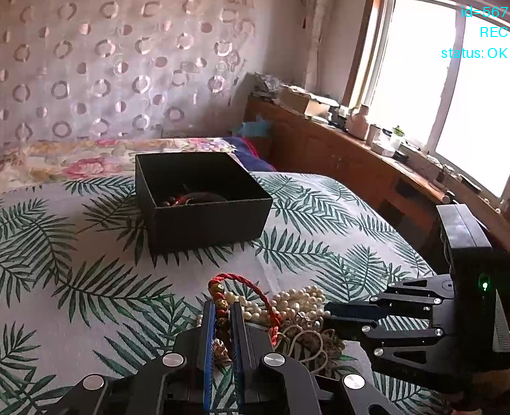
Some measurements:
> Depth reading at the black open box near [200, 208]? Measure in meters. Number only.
0.2
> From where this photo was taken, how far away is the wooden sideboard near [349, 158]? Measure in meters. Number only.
1.5
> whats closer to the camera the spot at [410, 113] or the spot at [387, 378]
spot at [387, 378]
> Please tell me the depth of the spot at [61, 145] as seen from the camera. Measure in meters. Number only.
1.0
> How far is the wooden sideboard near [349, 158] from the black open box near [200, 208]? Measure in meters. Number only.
1.4
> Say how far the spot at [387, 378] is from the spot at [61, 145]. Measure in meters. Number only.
1.5
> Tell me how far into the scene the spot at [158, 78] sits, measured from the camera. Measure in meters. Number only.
1.8
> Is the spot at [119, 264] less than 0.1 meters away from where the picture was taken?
No
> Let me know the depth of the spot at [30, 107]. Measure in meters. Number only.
1.3
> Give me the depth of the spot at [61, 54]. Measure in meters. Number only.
1.2
